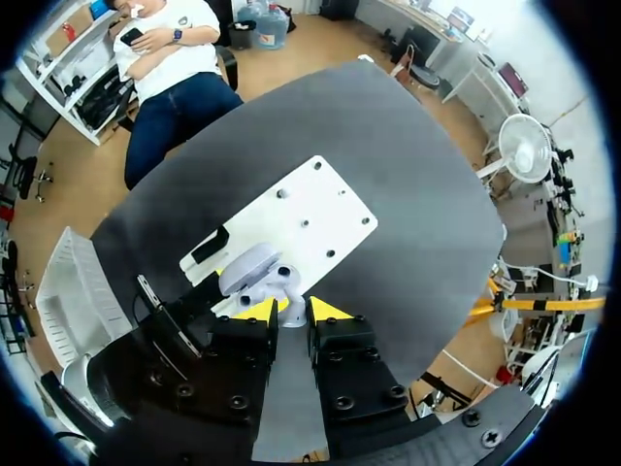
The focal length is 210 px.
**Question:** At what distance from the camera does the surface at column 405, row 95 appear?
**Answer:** 0.416 metres

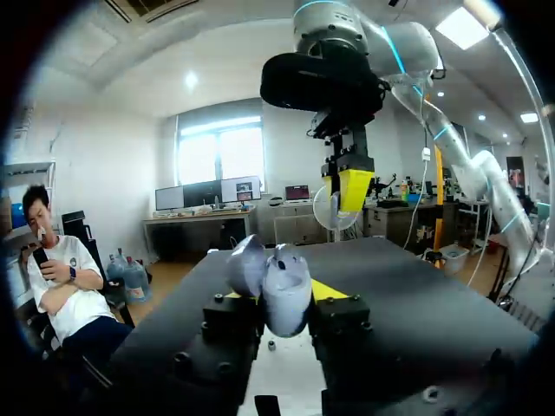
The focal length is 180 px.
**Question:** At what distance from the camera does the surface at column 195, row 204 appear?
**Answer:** 2.470 metres

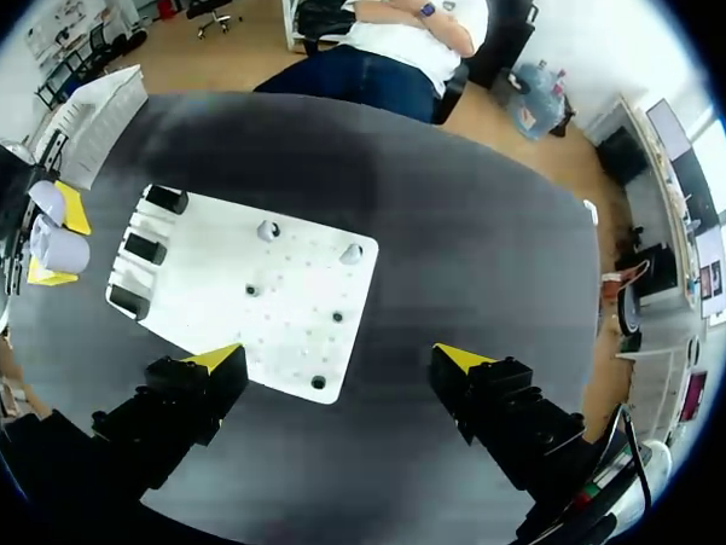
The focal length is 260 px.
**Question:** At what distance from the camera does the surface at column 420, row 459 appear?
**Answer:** 0.208 metres

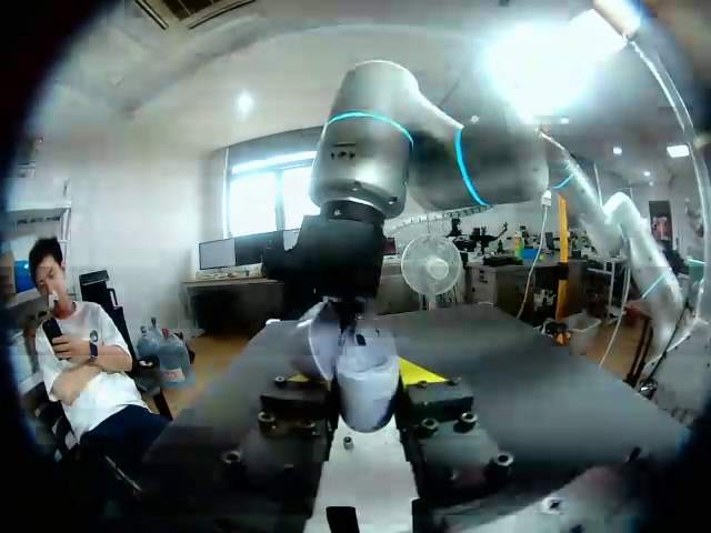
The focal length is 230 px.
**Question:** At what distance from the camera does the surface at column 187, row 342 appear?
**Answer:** 2.126 metres

